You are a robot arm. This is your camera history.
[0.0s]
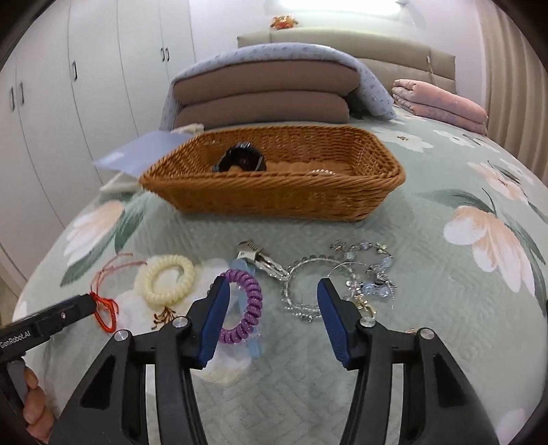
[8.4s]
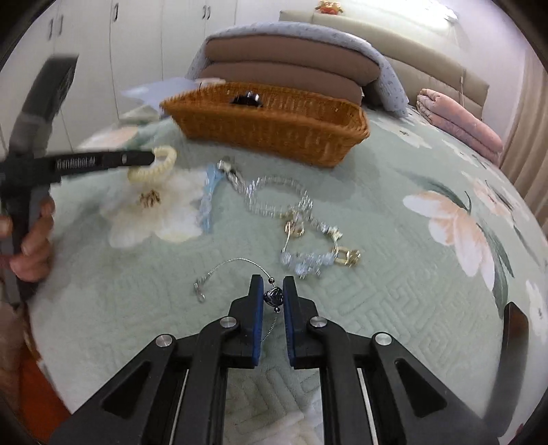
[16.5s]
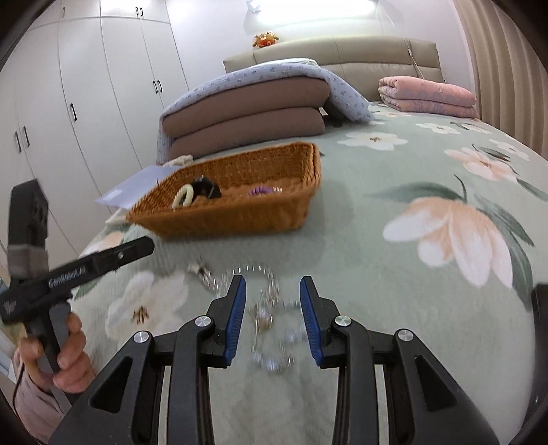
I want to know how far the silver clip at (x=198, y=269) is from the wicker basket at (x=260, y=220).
9.0 cm
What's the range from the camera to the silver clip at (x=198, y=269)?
22.6 cm
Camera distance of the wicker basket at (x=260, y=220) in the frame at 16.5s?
23.1 cm
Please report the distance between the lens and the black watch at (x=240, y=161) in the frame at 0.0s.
25.6 cm
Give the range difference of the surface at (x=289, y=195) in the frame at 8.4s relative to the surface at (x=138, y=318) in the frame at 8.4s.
9.6 cm
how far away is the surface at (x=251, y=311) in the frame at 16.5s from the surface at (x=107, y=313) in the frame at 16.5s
20.5 cm
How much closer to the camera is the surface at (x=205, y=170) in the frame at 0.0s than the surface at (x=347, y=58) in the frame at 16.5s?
82.8 cm
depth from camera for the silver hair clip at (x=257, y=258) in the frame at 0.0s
17.6 cm
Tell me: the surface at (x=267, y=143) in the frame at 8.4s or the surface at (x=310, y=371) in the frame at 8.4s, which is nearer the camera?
the surface at (x=310, y=371) in the frame at 8.4s
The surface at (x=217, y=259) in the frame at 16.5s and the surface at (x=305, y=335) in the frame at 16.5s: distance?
13.7 cm
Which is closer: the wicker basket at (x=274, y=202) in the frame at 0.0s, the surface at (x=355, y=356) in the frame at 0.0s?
the surface at (x=355, y=356) in the frame at 0.0s
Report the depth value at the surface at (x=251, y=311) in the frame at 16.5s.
17.3 cm
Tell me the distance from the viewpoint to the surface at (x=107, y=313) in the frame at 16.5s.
19.6 cm
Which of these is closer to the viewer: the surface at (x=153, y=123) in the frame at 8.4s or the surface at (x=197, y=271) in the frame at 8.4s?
the surface at (x=197, y=271) in the frame at 8.4s
